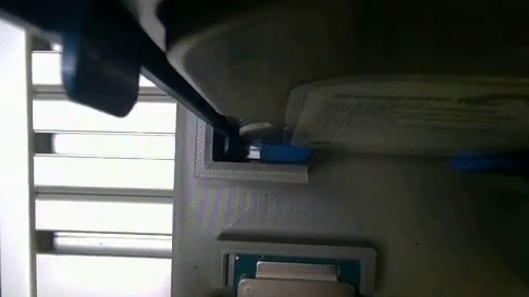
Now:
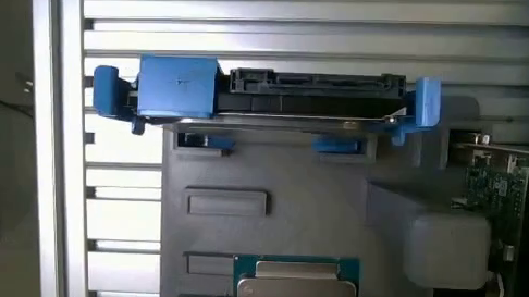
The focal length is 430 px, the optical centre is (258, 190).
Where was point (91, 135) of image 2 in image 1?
[47, 137]
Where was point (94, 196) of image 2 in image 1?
[50, 247]
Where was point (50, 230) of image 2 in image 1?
out of view
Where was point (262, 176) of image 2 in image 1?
[361, 215]
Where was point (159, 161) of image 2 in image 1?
[168, 186]
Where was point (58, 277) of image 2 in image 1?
out of view
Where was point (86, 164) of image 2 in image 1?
[36, 191]
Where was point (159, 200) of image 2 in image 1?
[167, 256]
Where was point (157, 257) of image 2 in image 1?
out of view
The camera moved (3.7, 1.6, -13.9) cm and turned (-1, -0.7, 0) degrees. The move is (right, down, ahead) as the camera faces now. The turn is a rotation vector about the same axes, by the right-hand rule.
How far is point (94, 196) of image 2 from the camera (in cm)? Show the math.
In image 1: (50, 247)
Lens distortion: small
Corrected for the turn = (50, 247) rotated by (1, 0.7, 0) degrees = (57, 239)
Shift in y = 239 - 196 = 43 px
Pixels from centre = 239 - 190 = 49 px
Depth = (focal length * move down - pixels from centre * move ahead) / shift = (430 * 1.6 - 49 * (-13.9)) / 43 = (688 - (-681.1)) / 43 = 1369.1 / 43 = 31.8 cm
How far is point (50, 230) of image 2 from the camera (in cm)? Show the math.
In image 1: out of view, so can't triangulate
Depth by eye ~ 31.6 cm
